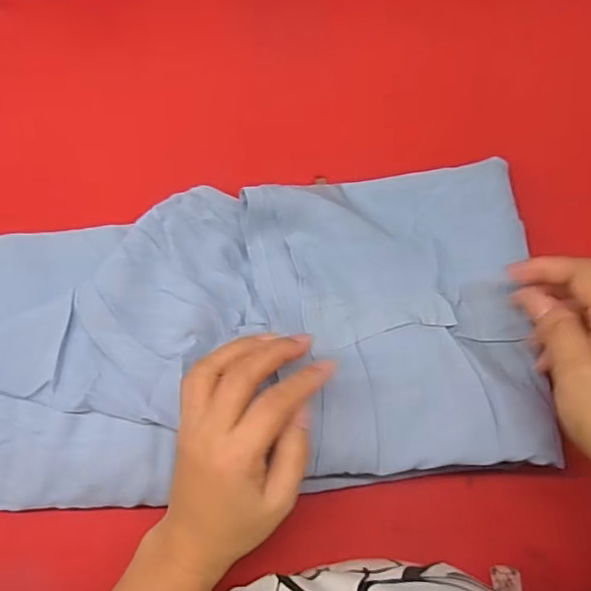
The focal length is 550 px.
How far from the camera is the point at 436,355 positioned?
0.368 m

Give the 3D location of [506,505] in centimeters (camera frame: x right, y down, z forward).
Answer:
(14.1, 14.5, 38.8)

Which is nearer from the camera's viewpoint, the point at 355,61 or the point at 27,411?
the point at 27,411

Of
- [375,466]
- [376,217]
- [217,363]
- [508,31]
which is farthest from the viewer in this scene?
[508,31]

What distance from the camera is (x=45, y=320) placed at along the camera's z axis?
1.230ft

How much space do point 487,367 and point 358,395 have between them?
8.0 centimetres

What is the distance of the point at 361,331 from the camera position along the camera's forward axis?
1.220 ft

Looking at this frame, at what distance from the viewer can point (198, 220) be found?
38.7 centimetres

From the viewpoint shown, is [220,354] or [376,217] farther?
[376,217]

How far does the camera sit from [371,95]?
487mm

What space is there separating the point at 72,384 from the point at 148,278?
93 millimetres

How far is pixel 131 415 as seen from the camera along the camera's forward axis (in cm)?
35.7

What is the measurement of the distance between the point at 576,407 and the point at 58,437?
31.7 centimetres

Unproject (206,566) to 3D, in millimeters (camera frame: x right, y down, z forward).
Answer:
(-50, 154, 296)

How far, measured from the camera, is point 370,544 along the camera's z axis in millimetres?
379

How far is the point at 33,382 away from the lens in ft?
1.202

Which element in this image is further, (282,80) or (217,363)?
(282,80)

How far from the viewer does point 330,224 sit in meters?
0.397

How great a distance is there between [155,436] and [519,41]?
40.0cm

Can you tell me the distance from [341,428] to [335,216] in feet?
0.481

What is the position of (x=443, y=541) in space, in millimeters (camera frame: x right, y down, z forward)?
(101, 172, 387)

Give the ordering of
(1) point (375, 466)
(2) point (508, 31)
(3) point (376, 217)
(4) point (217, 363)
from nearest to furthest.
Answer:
(4) point (217, 363)
(1) point (375, 466)
(3) point (376, 217)
(2) point (508, 31)

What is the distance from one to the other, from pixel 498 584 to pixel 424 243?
0.238 meters
